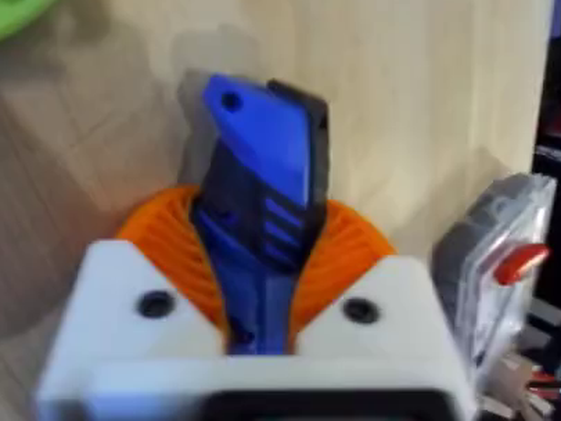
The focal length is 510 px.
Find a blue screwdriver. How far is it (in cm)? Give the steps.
Location: (261, 179)
Edges: (192, 211), (324, 222)
Size in pixels = √((324 − 192)² + (222 − 211)²) = 132 px
Physical size ≈ 4.7 cm
Depth = focal length × physical size ÷ size in pixels = 510 × 4.7 ÷ 132 = 18.2 cm
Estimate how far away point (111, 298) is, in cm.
12.9
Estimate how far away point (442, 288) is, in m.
0.406
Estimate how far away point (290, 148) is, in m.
0.167
